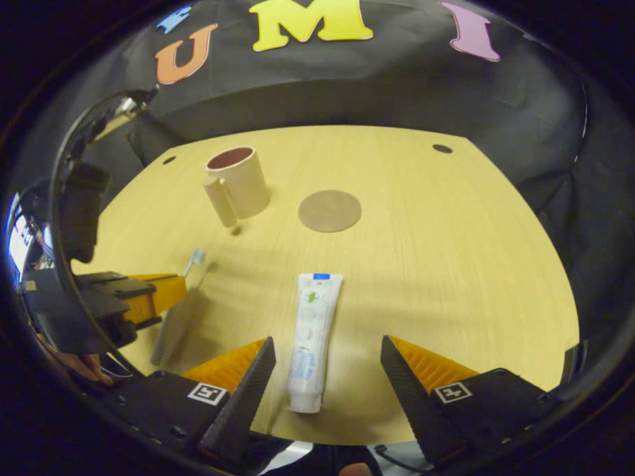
Tell me how far into the scene pixel (358, 144) sits, measured from the camera. Use centimetres. Just the number.
=> 49.2
Tell me how far into the scene pixel (212, 389) sits, measured from the camera. Use centimetres. Just the number.
=> 6.3
Tell me how far into the scene pixel (225, 180) sits, measured from the camera. Use centimetres. Just the number.
=> 26.0
Tell me how far into the scene pixel (304, 404) sits, measured from the camera. Use centimetres. Just the number.
=> 12.8
Tell me how far into the scene pixel (238, 139) sits, measured from the camera. Use centimetres. Just the number.
=> 61.1
Tell me how far into the scene pixel (176, 212) sits, measured from the camera. Use centimetres. Just the number.
=> 35.8
Depth reading at pixel (185, 262)? Use centimetres. Just the number.
=> 26.5
